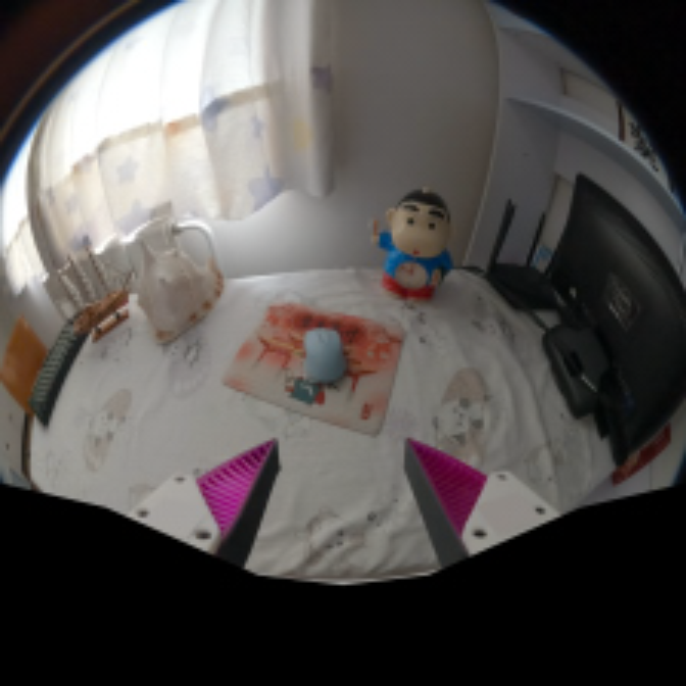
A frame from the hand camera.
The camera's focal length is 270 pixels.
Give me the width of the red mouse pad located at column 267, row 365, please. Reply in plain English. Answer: It's about 0.251m across.
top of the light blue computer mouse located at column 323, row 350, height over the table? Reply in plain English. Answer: Its top is 0.036m up.
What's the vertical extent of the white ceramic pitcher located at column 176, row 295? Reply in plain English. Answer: Its top is 0.136m up.
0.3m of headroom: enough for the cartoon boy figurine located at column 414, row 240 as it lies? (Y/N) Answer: Y
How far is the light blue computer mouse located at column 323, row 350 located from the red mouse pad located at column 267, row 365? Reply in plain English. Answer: They're about 0.098m apart.
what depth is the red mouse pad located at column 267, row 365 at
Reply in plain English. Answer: Somewhere near 0.427m.
